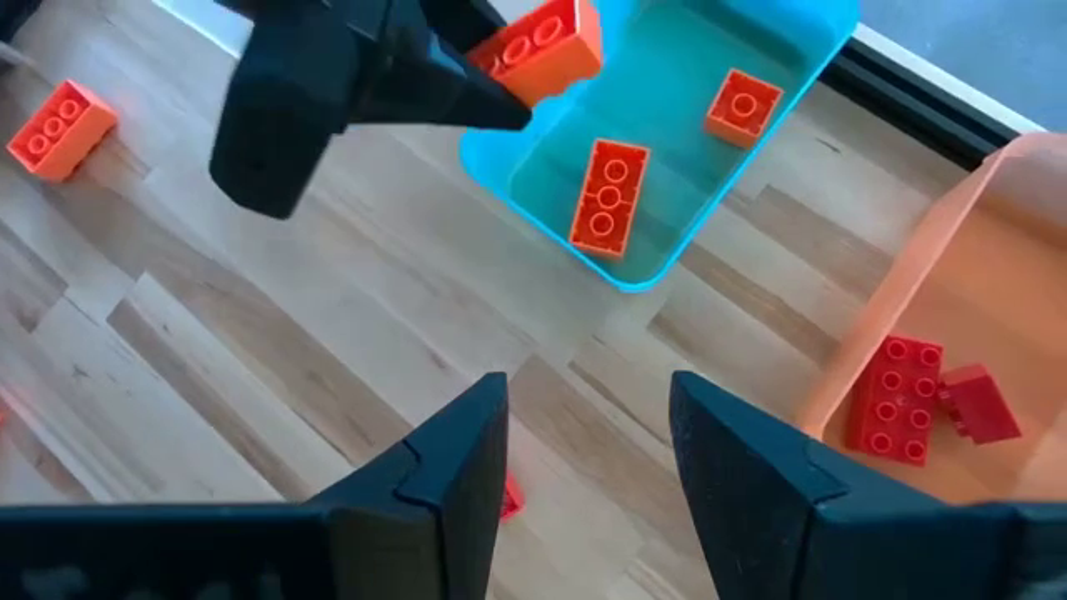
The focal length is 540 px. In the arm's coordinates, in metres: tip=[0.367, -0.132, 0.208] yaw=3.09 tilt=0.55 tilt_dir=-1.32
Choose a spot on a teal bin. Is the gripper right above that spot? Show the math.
Teal bin: pixel (676, 40)
Where the gripper would land: (628, 393)
Gap right in the image ≈ 0.035 m
Gap up in the image ≈ 0.219 m
Image right, in the arm's axes = (cos(yaw), sin(yaw)) = (cos(3.09), sin(3.09)) = (-0.999, 0.052)
Image up, in the arm's axes = (-sin(yaw), cos(yaw)) = (-0.052, -0.999)
Move = gap right * image right + gap up * image up = 0.035 * (-0.999, 0.052) + 0.219 * (-0.052, -0.999) = (-0.046, -0.217) m
New position = tip + move = (0.367, -0.132) + (-0.046, -0.217) = (0.321, -0.349) m
Length of the move = sqrt((-0.046)^2 + (-0.217)^2) = 0.222 m
Lined up (within 0.02 m)? 0.222 >= 0.02, so no
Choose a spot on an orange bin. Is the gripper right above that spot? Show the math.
Orange bin: pixel (972, 292)
Where the gripper would land: (628, 393)
Gap right in the image ≈ 0.191 m
Gap up in the image ≈ 0.056 m
Image right, in the arm's axes = (cos(yaw), sin(yaw)) = (cos(3.09), sin(3.09)) = (-0.999, 0.052)
Image up, in the arm's axes = (-sin(yaw), cos(yaw)) = (-0.052, -0.999)
Move = gap right * image right + gap up * image up = 0.191 * (-0.999, 0.052) + 0.056 * (-0.052, -0.999) = (-0.194, -0.046) m
New position = tip + move = (0.367, -0.132) + (-0.194, -0.046) = (0.173, -0.178) m
Length of the move = sqrt((-0.194)^2 + (-0.046)^2) = 0.199 m
Lined up (within 0.02 m)? 0.199 >= 0.02, so no
